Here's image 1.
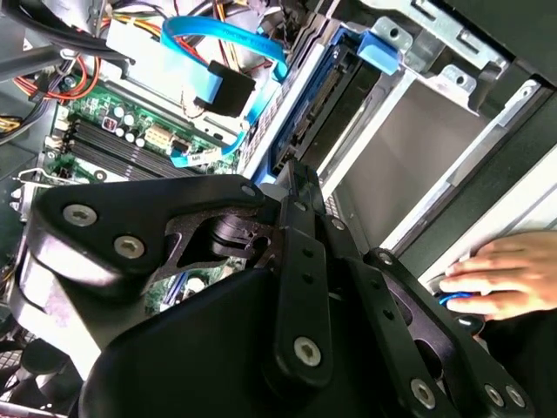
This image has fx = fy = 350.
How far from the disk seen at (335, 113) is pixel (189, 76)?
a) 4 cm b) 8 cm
b
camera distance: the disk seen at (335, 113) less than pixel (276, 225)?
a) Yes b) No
b
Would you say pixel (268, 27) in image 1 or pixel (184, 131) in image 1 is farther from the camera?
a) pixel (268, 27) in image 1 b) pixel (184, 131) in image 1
b
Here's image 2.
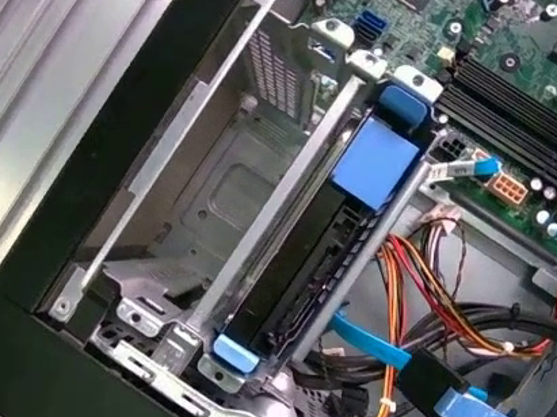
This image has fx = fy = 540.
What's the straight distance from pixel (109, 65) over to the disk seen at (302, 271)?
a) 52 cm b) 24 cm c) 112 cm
b
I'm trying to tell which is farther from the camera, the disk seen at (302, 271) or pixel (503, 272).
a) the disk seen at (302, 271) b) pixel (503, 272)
b
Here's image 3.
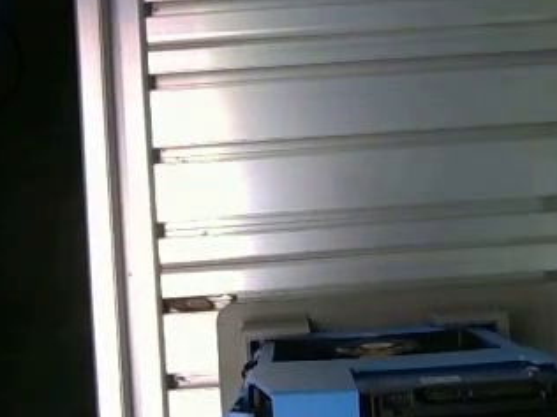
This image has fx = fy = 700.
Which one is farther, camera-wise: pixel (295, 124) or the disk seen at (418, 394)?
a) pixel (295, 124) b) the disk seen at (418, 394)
a
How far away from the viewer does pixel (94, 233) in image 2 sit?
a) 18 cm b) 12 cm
a
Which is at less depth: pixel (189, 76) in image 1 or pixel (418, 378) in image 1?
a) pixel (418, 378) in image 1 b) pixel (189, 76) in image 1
a
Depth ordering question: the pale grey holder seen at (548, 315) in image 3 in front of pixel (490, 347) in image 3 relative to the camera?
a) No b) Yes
a
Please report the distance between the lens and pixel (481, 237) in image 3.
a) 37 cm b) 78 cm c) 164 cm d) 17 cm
a
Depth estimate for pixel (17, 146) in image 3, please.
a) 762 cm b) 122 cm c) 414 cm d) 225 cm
b
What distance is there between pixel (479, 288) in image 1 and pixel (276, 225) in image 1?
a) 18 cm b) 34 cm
b
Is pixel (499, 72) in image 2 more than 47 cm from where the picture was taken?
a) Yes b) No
b
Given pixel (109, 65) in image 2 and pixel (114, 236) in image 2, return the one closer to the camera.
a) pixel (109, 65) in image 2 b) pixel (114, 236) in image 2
b
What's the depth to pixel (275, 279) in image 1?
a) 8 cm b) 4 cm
a
